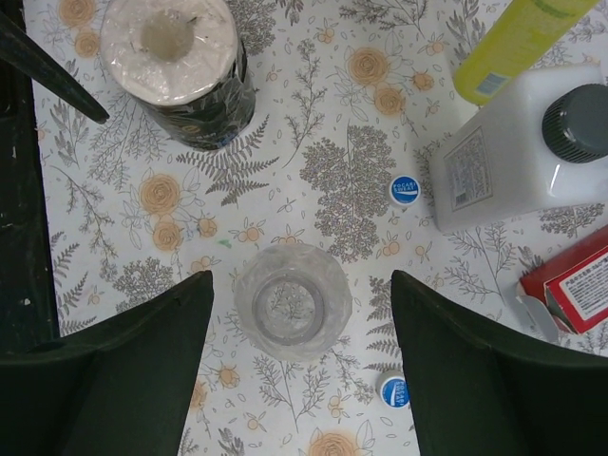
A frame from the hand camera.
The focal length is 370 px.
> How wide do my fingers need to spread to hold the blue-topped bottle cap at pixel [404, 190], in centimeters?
2.8 cm.
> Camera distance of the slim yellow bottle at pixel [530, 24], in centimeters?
25.0 cm.
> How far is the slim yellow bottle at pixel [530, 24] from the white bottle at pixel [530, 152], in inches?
4.7 in.
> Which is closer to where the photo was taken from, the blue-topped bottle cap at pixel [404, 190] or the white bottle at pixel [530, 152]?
The white bottle.
